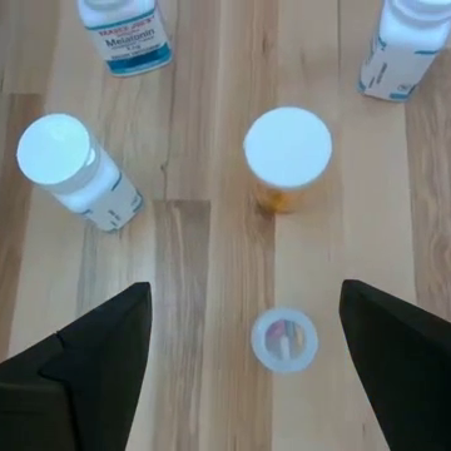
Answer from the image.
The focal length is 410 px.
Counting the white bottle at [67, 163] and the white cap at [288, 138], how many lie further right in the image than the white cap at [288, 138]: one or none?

None.

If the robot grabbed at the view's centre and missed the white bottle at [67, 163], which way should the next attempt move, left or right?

Left.

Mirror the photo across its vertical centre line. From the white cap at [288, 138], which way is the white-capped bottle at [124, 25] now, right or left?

Right.

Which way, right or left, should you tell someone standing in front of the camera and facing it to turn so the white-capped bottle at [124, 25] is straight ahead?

Right.

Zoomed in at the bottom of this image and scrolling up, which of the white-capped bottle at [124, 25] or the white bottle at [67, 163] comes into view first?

The white bottle.

